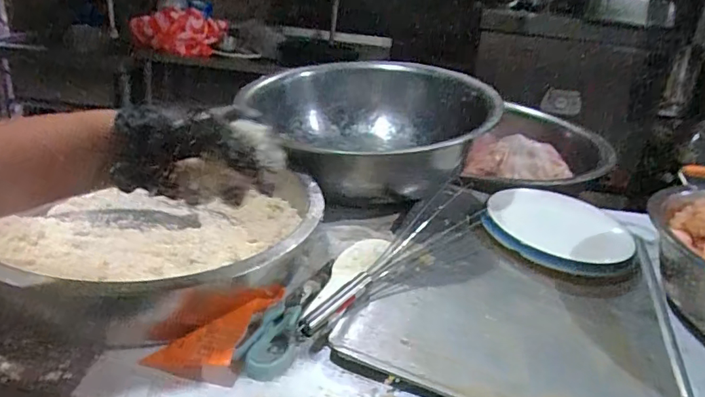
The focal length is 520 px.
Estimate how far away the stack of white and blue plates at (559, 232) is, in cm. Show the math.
Edge pixels: (485, 208), (635, 257)
Actual span ≈ 22.5 cm
Span in pixels = sqrt((635 - 485)^2 + (257 - 208)^2) = 158 px
Depth = focal length * actual span / span in pixels = 520 * 22.5 / 158 = 74.1 cm
